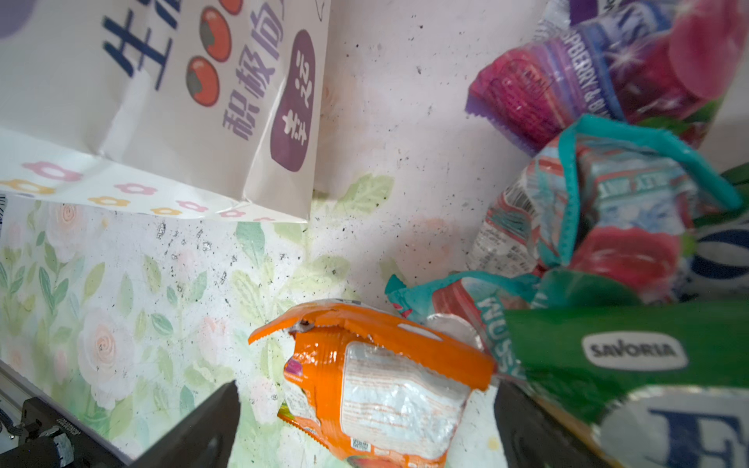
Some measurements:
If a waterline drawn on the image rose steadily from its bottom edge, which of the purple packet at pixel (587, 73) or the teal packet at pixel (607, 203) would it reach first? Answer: The teal packet
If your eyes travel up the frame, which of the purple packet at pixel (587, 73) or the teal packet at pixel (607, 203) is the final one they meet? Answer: The purple packet
